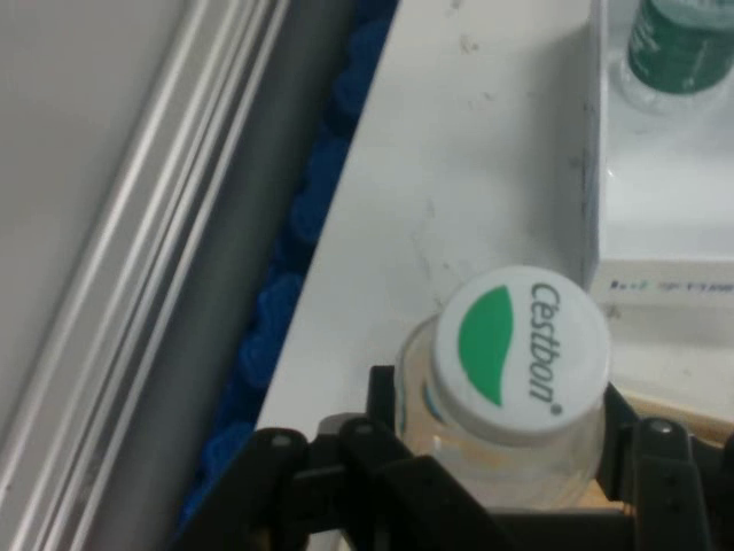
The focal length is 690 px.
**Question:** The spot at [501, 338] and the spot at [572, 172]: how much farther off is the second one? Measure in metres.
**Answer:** 0.301 m

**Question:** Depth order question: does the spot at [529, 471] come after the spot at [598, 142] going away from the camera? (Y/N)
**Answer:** N

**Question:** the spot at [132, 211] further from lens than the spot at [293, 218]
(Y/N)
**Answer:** N

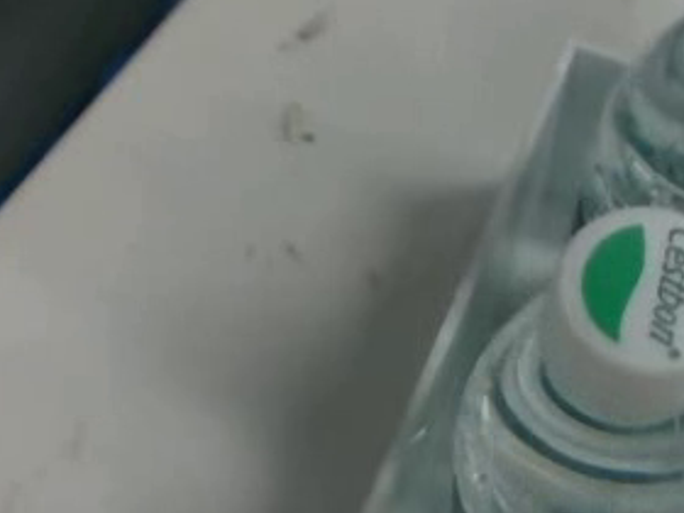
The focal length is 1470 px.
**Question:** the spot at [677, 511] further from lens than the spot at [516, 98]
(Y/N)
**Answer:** N

